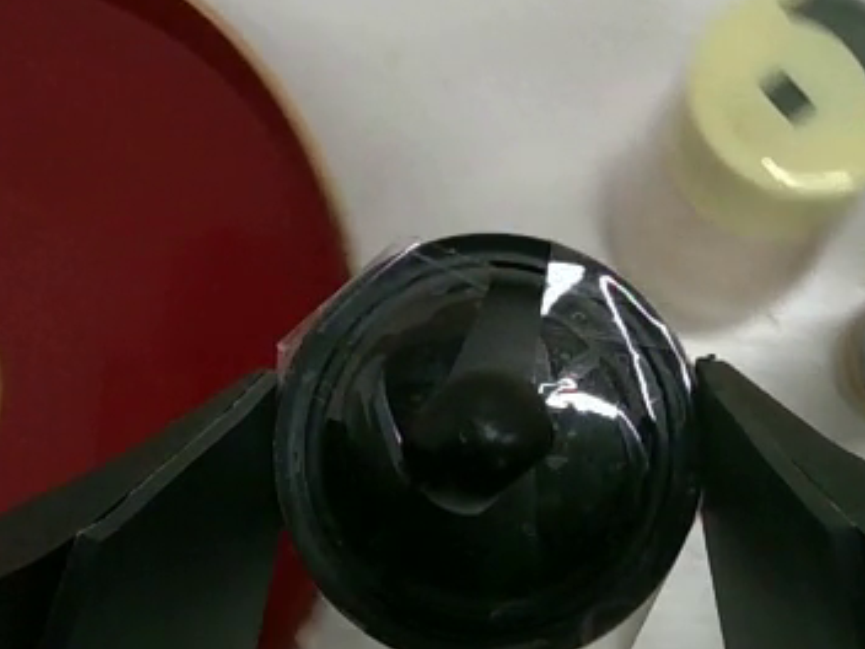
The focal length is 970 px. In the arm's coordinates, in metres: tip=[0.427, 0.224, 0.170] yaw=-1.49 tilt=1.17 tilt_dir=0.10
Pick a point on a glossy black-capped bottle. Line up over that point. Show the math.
Glossy black-capped bottle: pixel (482, 465)
Going straight down, the gripper lands at: (490, 389)
Error right in the image ≈ 0.002 m
Error up in the image ≈ -0.015 m
Image right, in the arm's axes = (cos(yaw), sin(yaw)) = (cos(-1.49), sin(-1.49)) = (0.081, -0.997)
Image up, in the arm's axes = (-sin(yaw), cos(yaw)) = (0.997, 0.081)
Move = error right × image right + error up × image up = 0.002 × (0.081, -0.997) + (-0.015) × (0.997, 0.081) = (-0.015, -0.003) m
Target = tip + move = (0.427, 0.224) + (-0.015, -0.003) = (0.412, 0.221) m
Distance to move = √((-0.015)² + (-0.003)²) = 0.015 m
Lined up before moving (within 0.02 m)? 0.015 < 0.02, so yes
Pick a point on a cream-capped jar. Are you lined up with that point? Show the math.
Cream-capped jar: pixel (777, 121)
Going straight down, the gripper lands at: (490, 389)
Error right in the image ≈ 0.055 m
Error up in the image ≈ 0.057 m
Image right, in the arm's axes = (cos(yaw), sin(yaw)) = (cos(-1.49), sin(-1.49)) = (0.081, -0.997)
Image up, in the arm's axes = (-sin(yaw), cos(yaw)) = (0.997, 0.081)
Move = error right × image right + error up × image up = 0.055 × (0.081, -0.997) + 0.057 × (0.997, 0.081) = (0.061, -0.050) m
Target = tip + move = (0.427, 0.224) + (0.061, -0.050) = (0.488, 0.174) m
Distance to move = √(0.061² + (-0.050)²) = 0.079 m
Lined up (within 0.02 m)? 0.079 ≥ 0.02, so no
